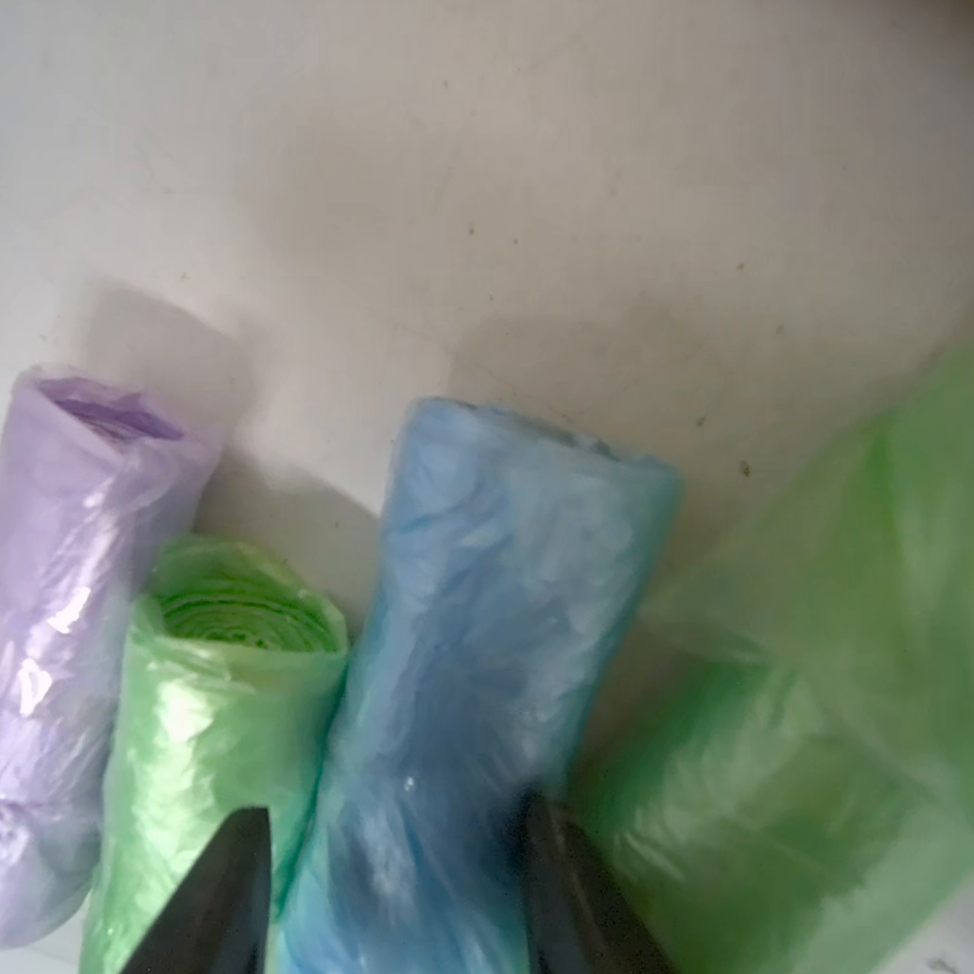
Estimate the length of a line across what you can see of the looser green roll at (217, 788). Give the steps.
True size ≈ 3.5 cm
Edges: (108, 772), (312, 803)
Size in pixels = √((312 − 108)² + (803 − 772)²) = 206 px
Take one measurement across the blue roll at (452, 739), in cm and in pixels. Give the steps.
True size ≈ 3.5 cm
Edges: (341, 708), (566, 771)
Size in pixels = √((566 − 341)² + (771 − 708)²) = 234 px
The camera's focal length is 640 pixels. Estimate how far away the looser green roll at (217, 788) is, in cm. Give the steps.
Distance = focal length × true size / size in pixels = 640 × 3.5 / 206 = 10.9 cm
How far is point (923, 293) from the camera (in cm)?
9.2
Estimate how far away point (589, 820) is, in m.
0.09
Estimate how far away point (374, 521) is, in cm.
11.9
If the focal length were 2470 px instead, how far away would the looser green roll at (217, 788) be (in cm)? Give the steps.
Distance = focal length × true size / size in pixels = 2470 × 3.5 / 206 = 42.0 cm
